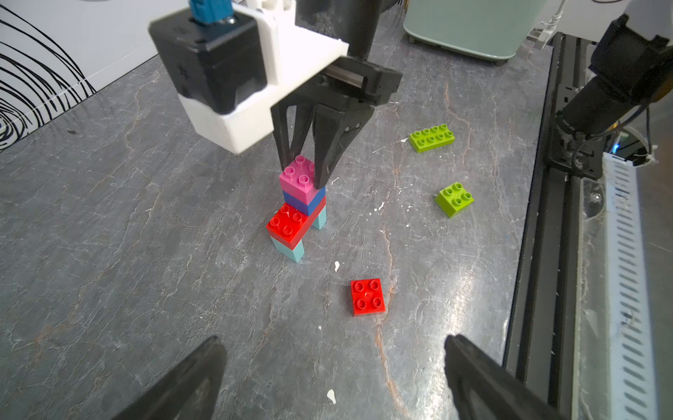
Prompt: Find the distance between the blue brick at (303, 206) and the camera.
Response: 23.0 cm

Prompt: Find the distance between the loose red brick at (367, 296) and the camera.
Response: 24.3 cm

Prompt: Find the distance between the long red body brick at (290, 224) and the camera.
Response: 23.6 cm

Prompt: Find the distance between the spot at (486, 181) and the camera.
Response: 33.7 cm

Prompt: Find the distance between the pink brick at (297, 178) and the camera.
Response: 21.5 cm

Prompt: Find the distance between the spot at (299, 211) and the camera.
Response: 24.0 cm

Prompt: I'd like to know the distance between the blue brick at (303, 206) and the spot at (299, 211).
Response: 1.2 cm

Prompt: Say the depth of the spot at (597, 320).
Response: 24.8 cm

